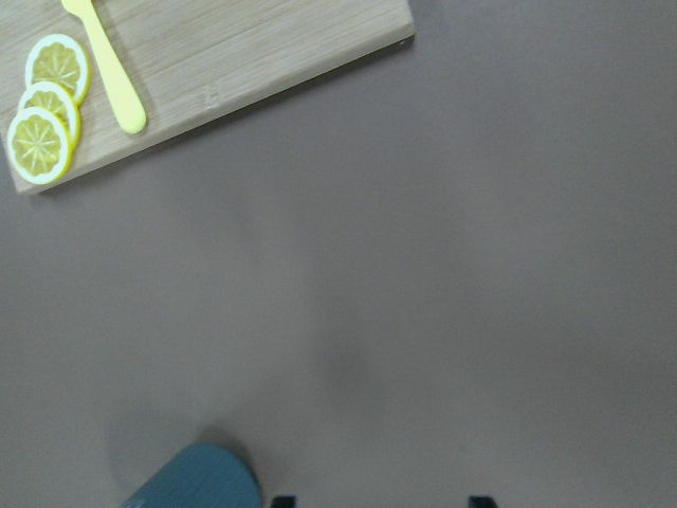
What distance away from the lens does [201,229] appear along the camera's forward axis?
371 mm

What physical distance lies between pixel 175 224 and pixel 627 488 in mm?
359

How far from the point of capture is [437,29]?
12.39 inches

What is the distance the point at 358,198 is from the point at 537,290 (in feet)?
0.432

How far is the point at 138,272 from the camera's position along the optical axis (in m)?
0.390

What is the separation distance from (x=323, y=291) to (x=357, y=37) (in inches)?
6.73

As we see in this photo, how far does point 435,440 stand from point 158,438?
223 millimetres

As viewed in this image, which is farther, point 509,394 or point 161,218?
point 161,218

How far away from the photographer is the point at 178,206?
37.5cm

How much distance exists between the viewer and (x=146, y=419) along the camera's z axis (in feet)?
1.309

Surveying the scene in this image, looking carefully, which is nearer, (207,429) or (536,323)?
(536,323)

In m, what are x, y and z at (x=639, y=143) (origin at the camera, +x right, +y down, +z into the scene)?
(0.178, -0.065, 0.290)

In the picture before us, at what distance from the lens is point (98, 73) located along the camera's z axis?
36.2cm

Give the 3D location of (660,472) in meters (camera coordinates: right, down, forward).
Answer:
(0.198, 0.136, 0.301)

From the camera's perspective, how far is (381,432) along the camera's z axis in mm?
347

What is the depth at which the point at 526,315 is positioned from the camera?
315 mm

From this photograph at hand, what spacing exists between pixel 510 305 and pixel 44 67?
38.3cm

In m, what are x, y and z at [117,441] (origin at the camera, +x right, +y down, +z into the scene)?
(-0.185, 0.158, 0.408)

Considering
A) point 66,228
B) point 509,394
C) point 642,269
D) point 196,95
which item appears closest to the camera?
point 642,269

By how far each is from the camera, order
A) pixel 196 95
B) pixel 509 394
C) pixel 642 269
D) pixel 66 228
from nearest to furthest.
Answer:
1. pixel 642 269
2. pixel 509 394
3. pixel 196 95
4. pixel 66 228

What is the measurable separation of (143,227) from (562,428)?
33.4cm

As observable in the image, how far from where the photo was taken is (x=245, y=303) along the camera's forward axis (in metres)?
0.367

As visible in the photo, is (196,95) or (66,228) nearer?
(196,95)
